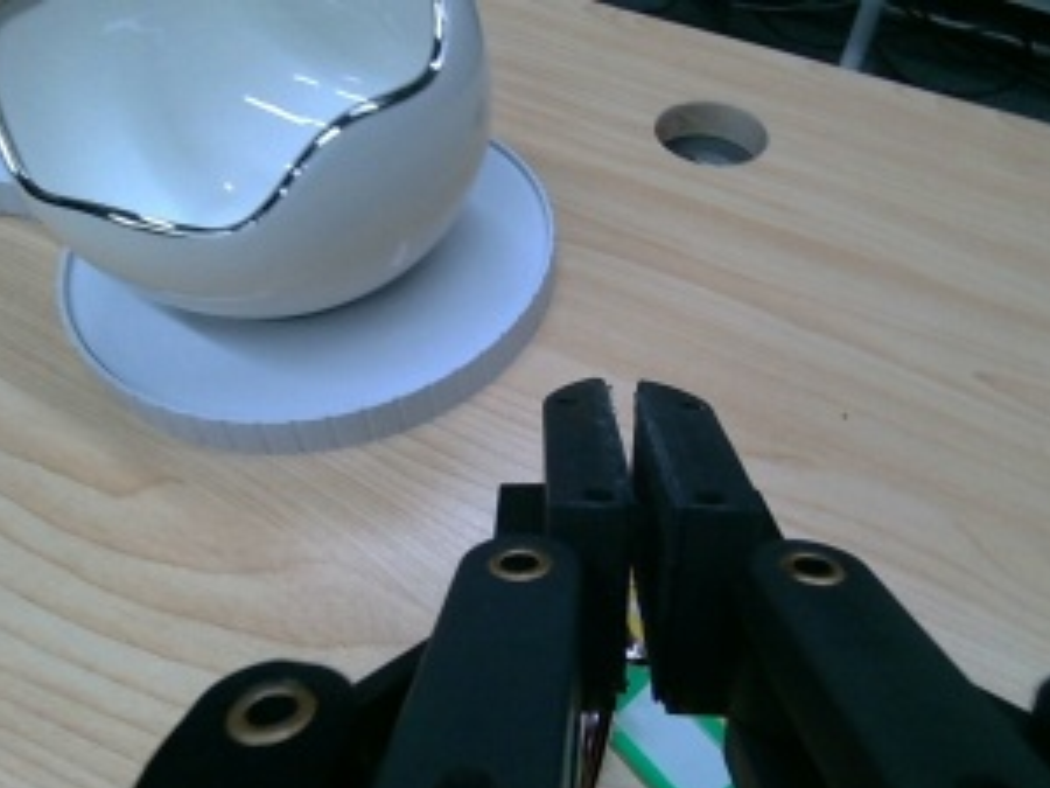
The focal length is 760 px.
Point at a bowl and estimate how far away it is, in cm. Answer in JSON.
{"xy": [243, 141], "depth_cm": 26.3}
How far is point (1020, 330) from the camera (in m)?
0.266
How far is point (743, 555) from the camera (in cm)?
7.8
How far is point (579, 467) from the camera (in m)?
0.087
